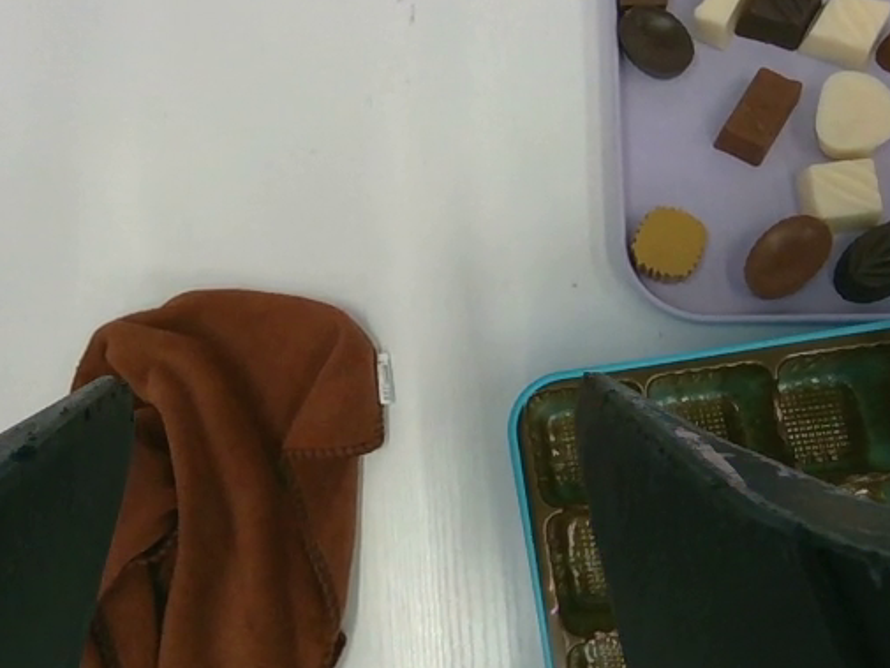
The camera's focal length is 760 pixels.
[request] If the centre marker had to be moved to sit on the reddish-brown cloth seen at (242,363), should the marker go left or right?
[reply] left
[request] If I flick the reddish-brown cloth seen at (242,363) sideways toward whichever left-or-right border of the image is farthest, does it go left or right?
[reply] right
